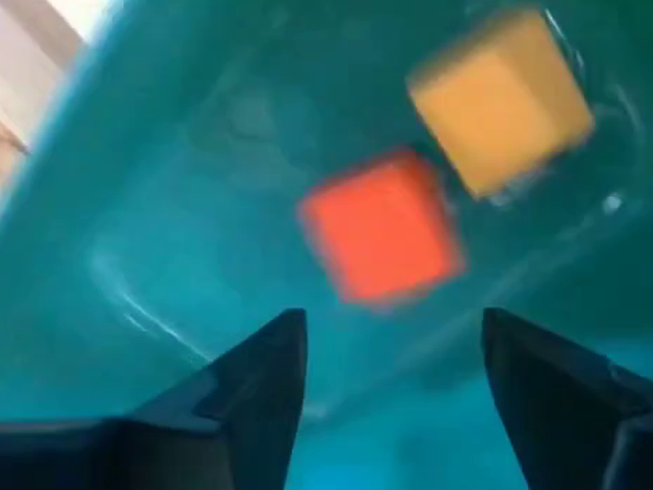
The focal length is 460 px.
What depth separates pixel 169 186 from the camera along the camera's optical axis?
154 millimetres

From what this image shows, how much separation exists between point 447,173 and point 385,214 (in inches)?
1.48

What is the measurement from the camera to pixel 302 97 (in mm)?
133

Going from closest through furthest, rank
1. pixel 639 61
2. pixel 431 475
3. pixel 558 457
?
pixel 558 457
pixel 639 61
pixel 431 475

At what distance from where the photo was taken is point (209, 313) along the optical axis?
7.04 inches

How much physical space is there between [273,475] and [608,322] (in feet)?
0.319

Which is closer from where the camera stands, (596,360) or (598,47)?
(596,360)

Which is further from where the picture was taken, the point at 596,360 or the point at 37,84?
the point at 37,84

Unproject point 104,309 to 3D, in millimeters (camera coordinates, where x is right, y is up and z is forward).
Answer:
(-82, -24, 174)

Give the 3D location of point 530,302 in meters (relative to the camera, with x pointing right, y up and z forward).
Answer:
(0.067, -0.019, 0.145)

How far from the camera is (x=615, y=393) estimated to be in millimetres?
61

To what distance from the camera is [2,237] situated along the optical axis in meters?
0.118

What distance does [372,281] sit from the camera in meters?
0.119

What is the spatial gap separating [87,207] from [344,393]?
0.117m

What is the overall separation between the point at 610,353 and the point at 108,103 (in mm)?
142

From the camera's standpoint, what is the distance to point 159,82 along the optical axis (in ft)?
0.412

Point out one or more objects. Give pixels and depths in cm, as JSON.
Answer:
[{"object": "orange cube", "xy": [500, 98], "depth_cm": 9.5}, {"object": "red cube", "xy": [382, 246], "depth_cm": 11.4}]

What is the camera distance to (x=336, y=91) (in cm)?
13.1
